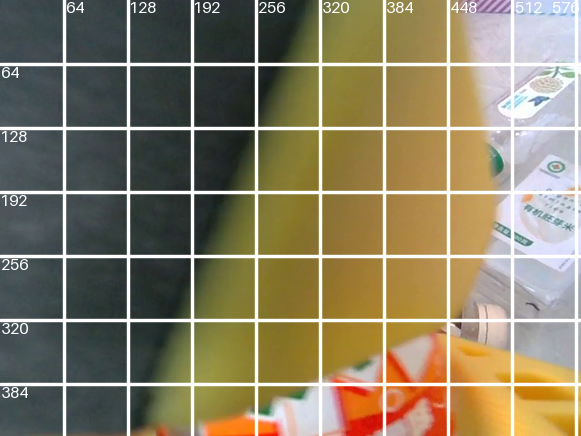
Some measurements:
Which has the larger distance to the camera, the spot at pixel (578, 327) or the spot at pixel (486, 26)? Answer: the spot at pixel (486, 26)
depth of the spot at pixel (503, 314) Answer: ~9.7 inches
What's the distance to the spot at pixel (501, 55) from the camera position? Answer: ~17.3 inches
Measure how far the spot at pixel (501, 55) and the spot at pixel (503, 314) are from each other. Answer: ~13.8 inches
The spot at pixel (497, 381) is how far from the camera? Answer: ~2.6 inches
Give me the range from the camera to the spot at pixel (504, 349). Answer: ~9.8 inches
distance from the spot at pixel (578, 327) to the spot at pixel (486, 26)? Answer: ~16.5 inches
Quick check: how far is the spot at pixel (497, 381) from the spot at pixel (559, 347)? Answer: ~9.5 inches
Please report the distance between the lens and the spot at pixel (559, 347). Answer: ~9.7 inches
